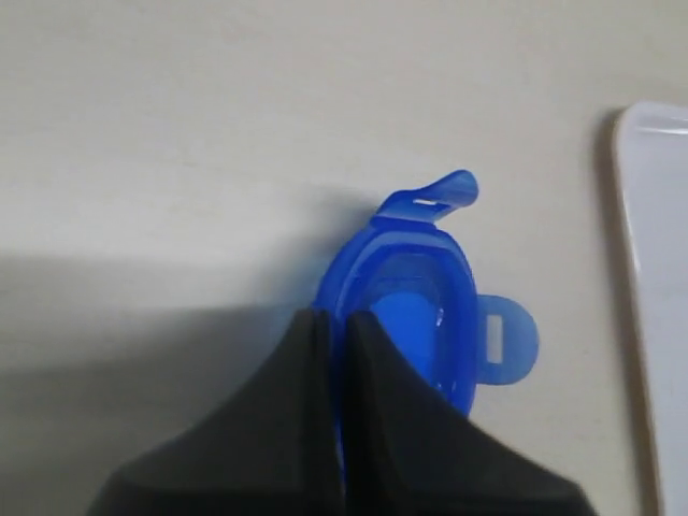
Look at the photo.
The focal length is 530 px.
### camera to the spot at pixel <391, 166> distance pls
a. 11.6 centimetres
b. 6.7 centimetres
c. 19.9 centimetres
c

### Work out whether the spot at pixel <339, 218> or the spot at pixel <460, 104> is the more distant one.
a. the spot at pixel <460, 104>
b. the spot at pixel <339, 218>
a

### Please determine how far apart the spot at pixel <221, 417> and the spot at pixel <200, 99> are.
a. 11.5 centimetres
b. 7.9 centimetres
a

### How far do you reckon the spot at pixel <391, 166> is from the spot at pixel <430, 402>?
a. 12.7 centimetres
b. 23.3 centimetres
a

### Give me the range from the camera to the spot at pixel <221, 417>.
a. 4.1 centimetres
b. 13.9 centimetres
c. 7.5 centimetres
c

